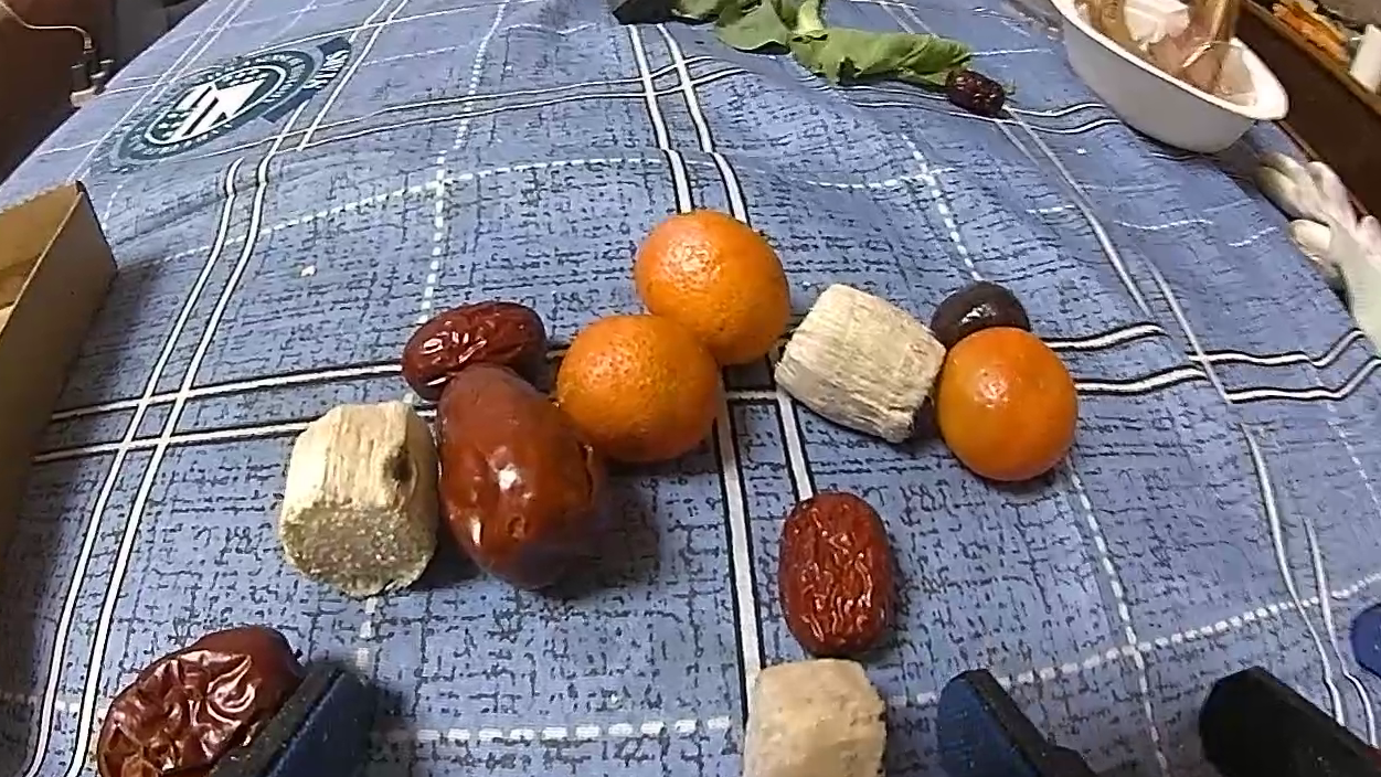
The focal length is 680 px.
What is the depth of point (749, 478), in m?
0.14
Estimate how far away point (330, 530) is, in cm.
10.6
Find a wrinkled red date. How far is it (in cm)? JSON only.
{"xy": [839, 577], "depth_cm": 10.9}
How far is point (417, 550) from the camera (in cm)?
11.3
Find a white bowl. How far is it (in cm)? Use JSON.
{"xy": [1158, 104], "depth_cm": 22.3}
